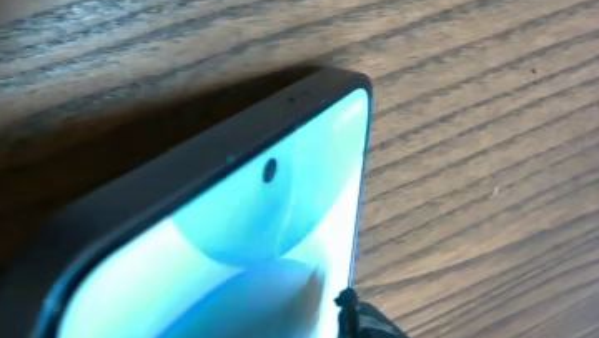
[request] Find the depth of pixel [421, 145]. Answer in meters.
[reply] 0.126 meters.
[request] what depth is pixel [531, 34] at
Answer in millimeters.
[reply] 133 millimeters.
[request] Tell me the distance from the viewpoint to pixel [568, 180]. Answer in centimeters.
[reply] 17.2 centimeters.
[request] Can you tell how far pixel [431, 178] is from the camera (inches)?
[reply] 5.3 inches.
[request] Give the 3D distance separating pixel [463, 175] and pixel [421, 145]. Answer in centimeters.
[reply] 2.0 centimeters.
